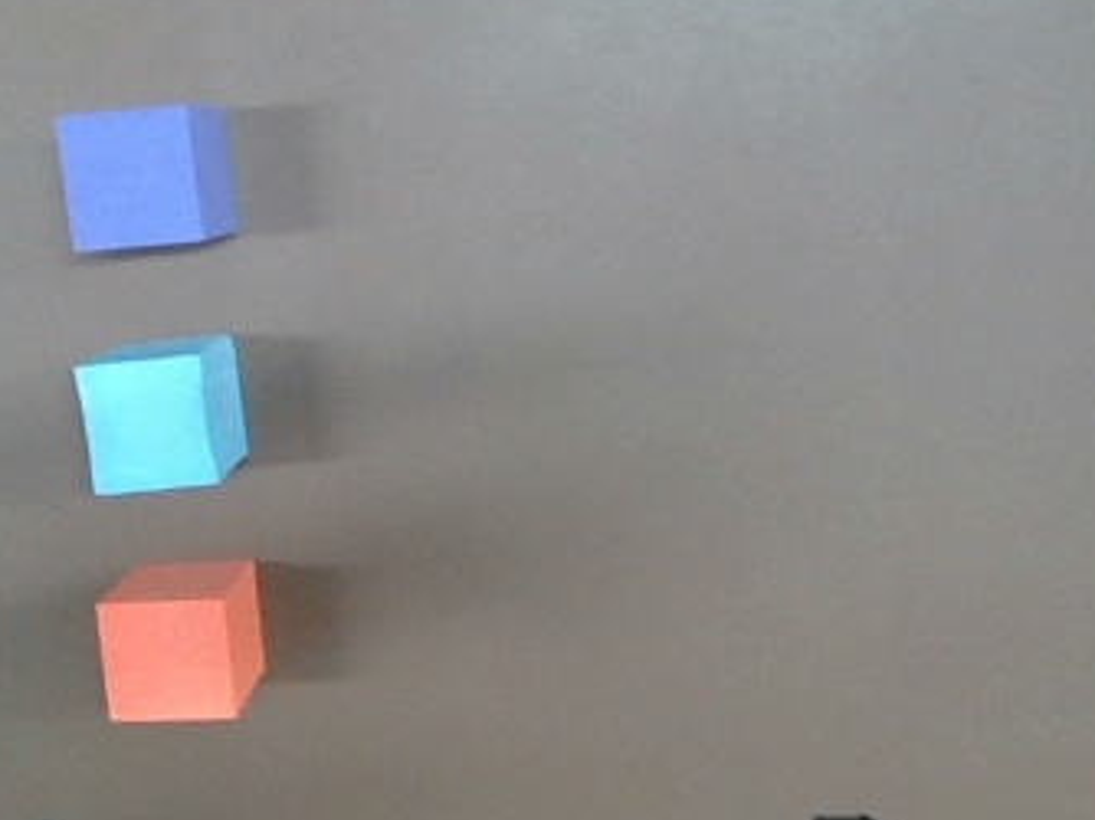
From the image, the width of the orange block @ x=181, y=654 is estimated at 7 cm.
The orange block @ x=181, y=654 appears at a camera distance of 61 cm.
